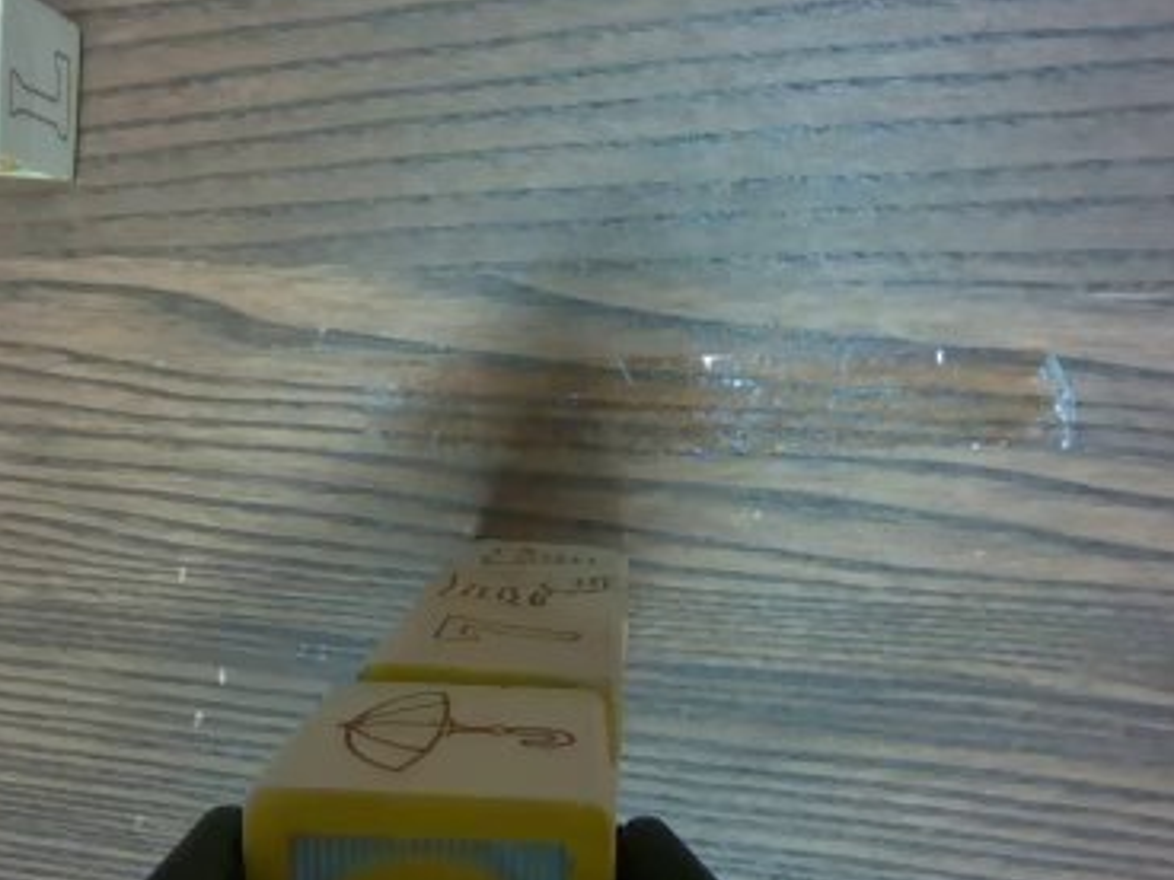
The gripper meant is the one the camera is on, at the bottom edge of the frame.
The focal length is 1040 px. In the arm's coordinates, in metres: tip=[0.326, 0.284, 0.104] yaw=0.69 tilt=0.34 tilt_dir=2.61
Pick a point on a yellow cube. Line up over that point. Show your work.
Yellow cube: at (429, 846)
Going straight down, the gripper lands at: (463, 869)
Gap right in the picture ≈ -0.001 m
Gap up in the picture ≈ 0.008 m
Picture right, in the arm's axes = (cos(yaw), sin(yaw)) = (cos(0.69), sin(0.69)) = (0.771, 0.637)
Picture up, in the arm's axes = (-sin(yaw), cos(yaw)) = (-0.637, 0.771)
Move = gap right × picture right + gap up × picture up = -0.001 × (0.771, 0.637) + 0.008 × (-0.637, 0.771) = (-0.006, 0.006) m
Goal = tip + move = (0.326, 0.284) + (-0.006, 0.006) = (0.320, 0.290) m
Distance to move = √((-0.006)² + 0.006²) = 0.008 m
Lined up to begin with (within 0.02 m)? 0.008 < 0.02, so yes
